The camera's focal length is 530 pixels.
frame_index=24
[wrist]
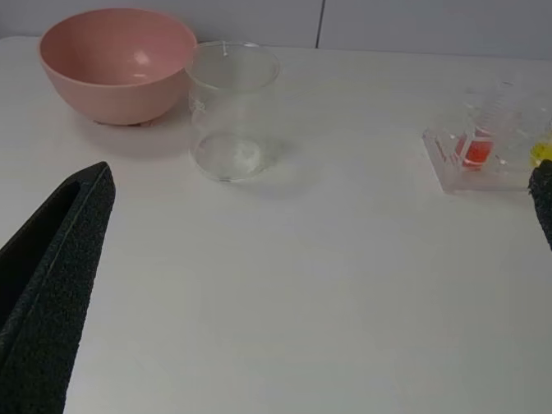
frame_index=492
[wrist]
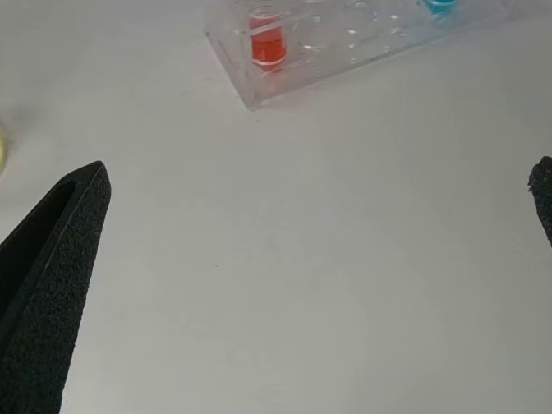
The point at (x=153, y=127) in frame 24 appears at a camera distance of 53 centimetres.
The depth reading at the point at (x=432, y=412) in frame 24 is 36 centimetres.
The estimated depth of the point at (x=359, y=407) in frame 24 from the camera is 36 centimetres.
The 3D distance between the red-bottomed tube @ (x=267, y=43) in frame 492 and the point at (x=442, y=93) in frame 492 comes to 14 centimetres.
